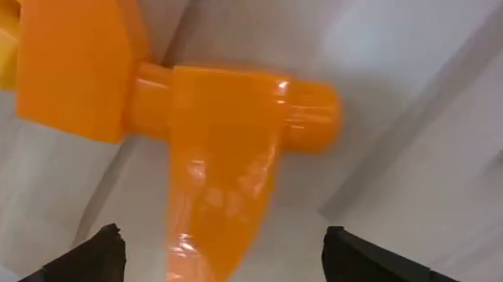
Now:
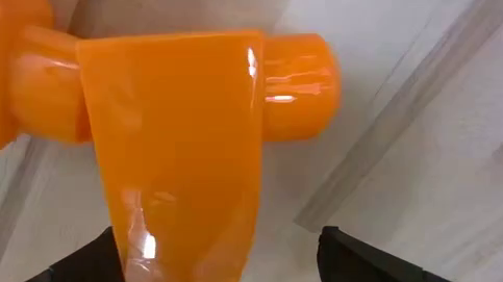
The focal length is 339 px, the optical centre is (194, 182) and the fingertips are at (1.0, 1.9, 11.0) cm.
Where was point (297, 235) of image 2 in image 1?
[319, 223]
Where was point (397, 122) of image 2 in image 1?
[405, 135]
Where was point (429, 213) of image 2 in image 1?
[431, 214]
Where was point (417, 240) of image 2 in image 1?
[421, 237]
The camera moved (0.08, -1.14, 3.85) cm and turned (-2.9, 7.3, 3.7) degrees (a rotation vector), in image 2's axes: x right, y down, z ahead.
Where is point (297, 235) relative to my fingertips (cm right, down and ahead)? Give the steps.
Match in image 1: (319, 223)
Lens distortion: small
Without the rotation = (319, 223) rotated by (2.9, -7.3, -3.7) degrees = (273, 198)
Disparity in y = 198 - 235 = -37 px
Pixels from centre = 198 - 182 = 16 px
Depth = (focal length * move down - pixels from centre * move ahead) / disparity = (339 * (-1.14) - 16 * 3.85) / (-37) = (-386.46 - 61.6) / (-37) = -448.06 / (-37) = 12.1 cm
Right of the camera = (x - centre x) * depth / focal length = (297 - 194) * 12.1 / 339 = 3.7 cm
Down from the camera = (y - centre y) * depth / focal length = (235 - 182) * 12.1 / 339 = 1.9 cm
Offset = (right, down, depth) - fingertips = (3.7, 1.9, 12.1) - (1.0, 1.9, 11.0) = (2.7, 0.0, 1.1) cm
Between the fingers? maybe
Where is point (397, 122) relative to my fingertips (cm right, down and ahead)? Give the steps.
Match in image 1: (405, 135)
Lens distortion: small
Without the rotation = (405, 135) rotated by (2.9, -7.3, -3.7) degrees = (347, 110)
Disparity in x = 347 - 397 = -50 px
Pixels from centre = 347 - 194 = 153 px
Depth = (focal length * move right - pixels from centre * move ahead) / disparity = (339 * 0.08 - 153 * 3.85) / (-50) = (27.12 - 589.05) / (-50) = -561.93 / (-50) = 11.2 cm
Right of the camera = (x - centre x) * depth / focal length = (397 - 194) * 11.2 / 339 = 6.7 cm
Down from the camera = (y - centre y) * depth / focal length = (122 - 182) * 11.2 / 339 = -2.0 cm
Offset = (right, down, depth) - fingertips = (6.7, -2.0, 11.2) - (1.0, 1.9, 11.0) = (5.7, -3.9, 0.2) cm
Between the fingers? no
